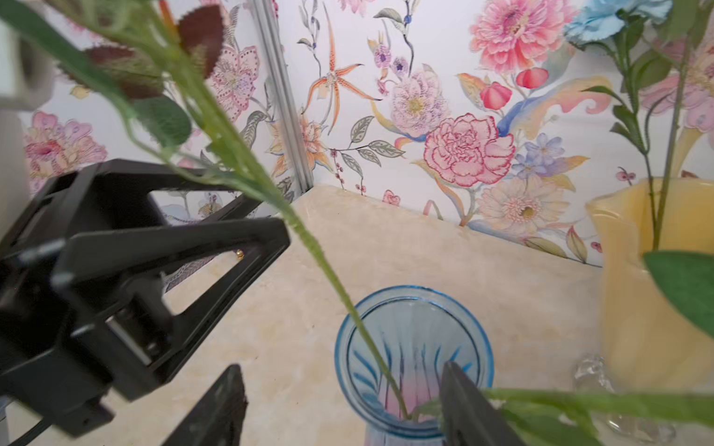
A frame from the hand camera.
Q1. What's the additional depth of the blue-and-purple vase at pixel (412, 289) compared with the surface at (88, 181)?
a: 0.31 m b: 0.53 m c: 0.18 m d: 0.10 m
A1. d

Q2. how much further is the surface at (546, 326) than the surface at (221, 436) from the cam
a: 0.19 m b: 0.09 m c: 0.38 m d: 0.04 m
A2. c

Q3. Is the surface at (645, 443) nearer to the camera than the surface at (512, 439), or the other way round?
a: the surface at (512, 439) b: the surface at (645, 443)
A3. a

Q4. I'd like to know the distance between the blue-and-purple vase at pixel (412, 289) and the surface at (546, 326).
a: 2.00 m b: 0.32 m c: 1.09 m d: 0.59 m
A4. b

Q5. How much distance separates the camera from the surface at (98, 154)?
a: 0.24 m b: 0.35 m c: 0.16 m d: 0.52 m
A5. d

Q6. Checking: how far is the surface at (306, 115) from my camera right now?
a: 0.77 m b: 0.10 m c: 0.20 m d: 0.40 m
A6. a

